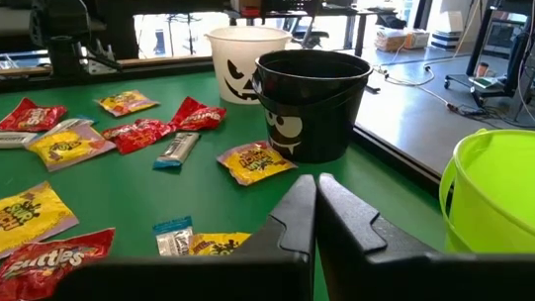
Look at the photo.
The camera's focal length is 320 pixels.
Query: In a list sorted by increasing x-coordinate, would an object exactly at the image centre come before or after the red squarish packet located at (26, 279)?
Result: After.
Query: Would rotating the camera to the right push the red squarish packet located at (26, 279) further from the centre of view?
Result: Yes.
